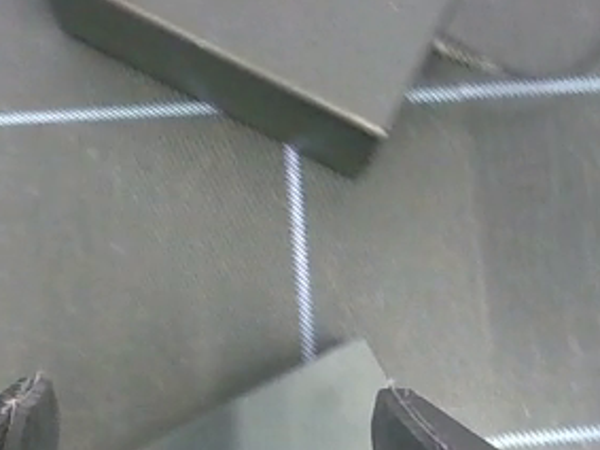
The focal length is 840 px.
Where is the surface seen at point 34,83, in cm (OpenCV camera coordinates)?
(-8.1, -4.3, 25.5)

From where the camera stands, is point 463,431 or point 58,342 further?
point 58,342

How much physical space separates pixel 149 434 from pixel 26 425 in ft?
0.367

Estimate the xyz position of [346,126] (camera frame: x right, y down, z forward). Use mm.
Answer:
(12, -26, 225)

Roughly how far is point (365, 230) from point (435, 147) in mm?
35

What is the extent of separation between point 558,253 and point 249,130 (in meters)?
0.101

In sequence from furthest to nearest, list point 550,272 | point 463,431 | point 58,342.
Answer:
1. point 550,272
2. point 58,342
3. point 463,431

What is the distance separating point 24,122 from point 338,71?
3.82 inches

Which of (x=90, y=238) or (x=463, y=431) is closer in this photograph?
(x=463, y=431)

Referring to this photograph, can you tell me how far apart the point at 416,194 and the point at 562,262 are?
0.049 m

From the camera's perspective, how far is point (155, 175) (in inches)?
9.89

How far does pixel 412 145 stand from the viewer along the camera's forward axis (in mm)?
263

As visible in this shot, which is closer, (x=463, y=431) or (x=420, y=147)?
(x=463, y=431)

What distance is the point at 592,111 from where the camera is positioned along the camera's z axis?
0.272m

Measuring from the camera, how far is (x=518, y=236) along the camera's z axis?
259mm

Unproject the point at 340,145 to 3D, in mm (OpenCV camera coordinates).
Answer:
(11, -22, 238)

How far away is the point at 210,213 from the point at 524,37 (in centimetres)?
11.5

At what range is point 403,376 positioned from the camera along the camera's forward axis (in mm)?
244

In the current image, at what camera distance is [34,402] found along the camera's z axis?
0.433 feet

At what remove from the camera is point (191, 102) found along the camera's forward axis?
25.8 centimetres

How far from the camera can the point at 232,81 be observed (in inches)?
9.25

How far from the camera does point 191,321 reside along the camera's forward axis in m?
0.241

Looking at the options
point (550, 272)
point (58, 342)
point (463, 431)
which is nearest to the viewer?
point (463, 431)
